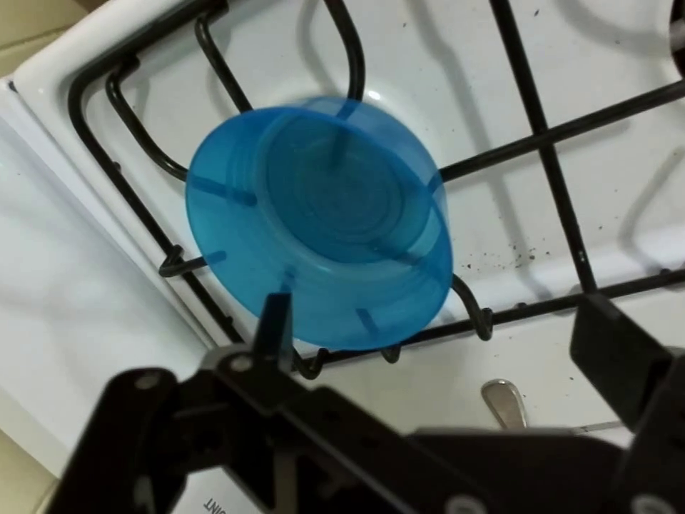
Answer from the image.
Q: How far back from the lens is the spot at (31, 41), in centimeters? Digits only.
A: 43.1
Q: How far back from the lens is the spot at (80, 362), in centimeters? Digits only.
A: 30.3
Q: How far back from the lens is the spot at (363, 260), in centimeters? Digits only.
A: 27.9
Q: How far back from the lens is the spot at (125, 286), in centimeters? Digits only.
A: 33.7
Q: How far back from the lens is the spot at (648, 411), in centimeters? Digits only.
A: 9.3
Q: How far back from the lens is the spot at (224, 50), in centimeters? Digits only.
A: 27.8
